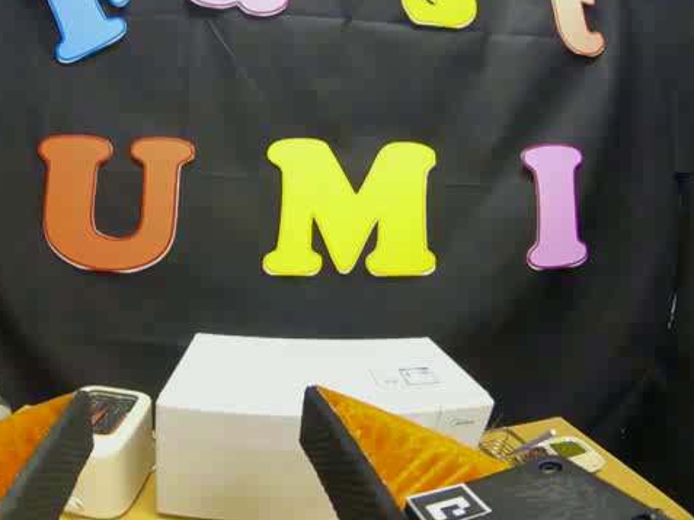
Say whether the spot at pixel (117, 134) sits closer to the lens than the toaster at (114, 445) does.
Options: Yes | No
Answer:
No
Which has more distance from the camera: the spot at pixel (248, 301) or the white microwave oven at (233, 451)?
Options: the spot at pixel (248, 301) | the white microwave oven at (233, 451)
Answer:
the spot at pixel (248, 301)
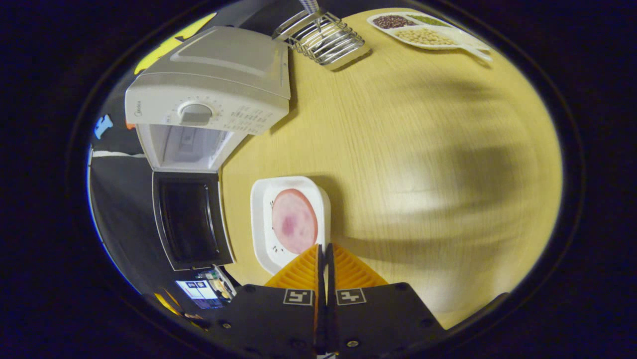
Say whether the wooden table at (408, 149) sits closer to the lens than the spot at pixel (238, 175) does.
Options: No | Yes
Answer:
Yes
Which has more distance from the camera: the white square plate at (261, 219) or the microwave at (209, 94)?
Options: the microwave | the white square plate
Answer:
the white square plate
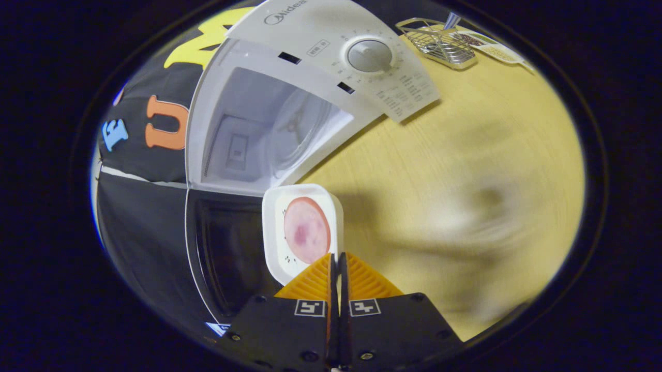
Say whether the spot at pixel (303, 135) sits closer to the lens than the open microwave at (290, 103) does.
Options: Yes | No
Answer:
Yes
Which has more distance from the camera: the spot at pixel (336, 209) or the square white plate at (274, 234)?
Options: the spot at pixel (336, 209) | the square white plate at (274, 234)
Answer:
the square white plate at (274, 234)
